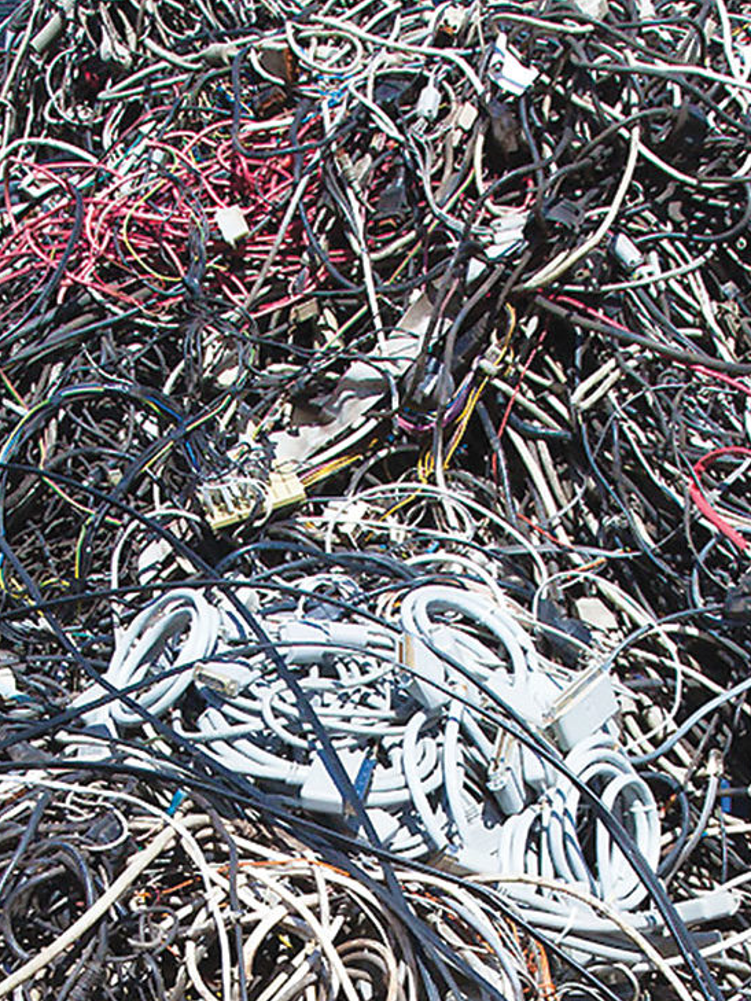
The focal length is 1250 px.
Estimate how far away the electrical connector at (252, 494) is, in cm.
222.5
